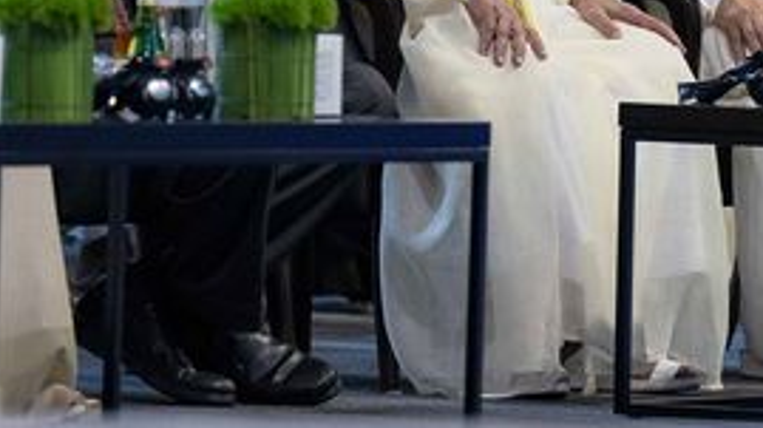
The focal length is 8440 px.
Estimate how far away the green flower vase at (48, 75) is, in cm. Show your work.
Opposite edges: (46, 28), (46, 124)
Actual size ~ 14.2 cm
Size in pixels = 124 - 28 = 96 px
Depth = focal length * actual size / size in pixels = 8440 * 14.2 / 96 = 1248.4 cm
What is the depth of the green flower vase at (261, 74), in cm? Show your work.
Opposite edges: (216, 73), (315, 73)
Actual size ~ 15.3 cm
Size in pixels = 315 - 216 = 99 px
Depth = focal length * actual size / size in pixels = 8440 * 15.3 / 99 = 1304.4 cm
